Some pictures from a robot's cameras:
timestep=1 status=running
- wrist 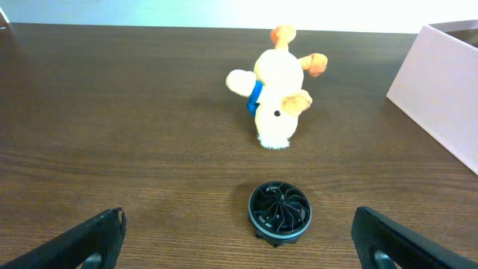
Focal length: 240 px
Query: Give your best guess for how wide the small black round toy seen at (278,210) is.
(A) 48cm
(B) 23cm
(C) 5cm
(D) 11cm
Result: (C)
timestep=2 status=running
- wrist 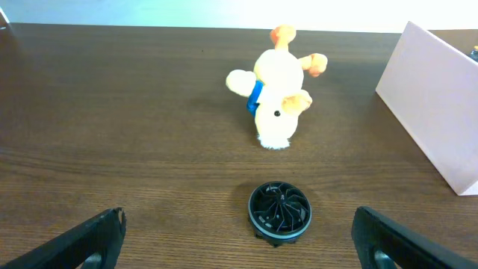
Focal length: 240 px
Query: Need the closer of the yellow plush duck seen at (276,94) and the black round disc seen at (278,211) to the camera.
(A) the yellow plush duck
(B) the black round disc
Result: (B)
